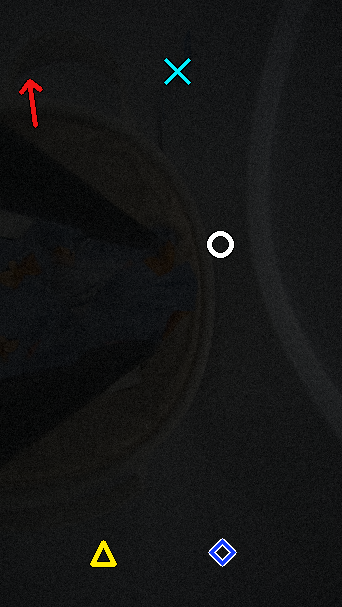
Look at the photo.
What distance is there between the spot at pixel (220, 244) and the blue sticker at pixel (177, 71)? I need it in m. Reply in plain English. Straight line: 0.321 m.
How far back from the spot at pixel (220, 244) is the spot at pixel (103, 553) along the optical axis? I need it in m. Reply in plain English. 0.155 m behind.
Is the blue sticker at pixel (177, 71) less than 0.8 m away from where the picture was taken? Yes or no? Yes.
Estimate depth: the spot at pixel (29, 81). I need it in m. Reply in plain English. Its depth is about 0.358 m.
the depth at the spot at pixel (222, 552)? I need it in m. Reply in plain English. It's roughly 0.539 m from the lens.
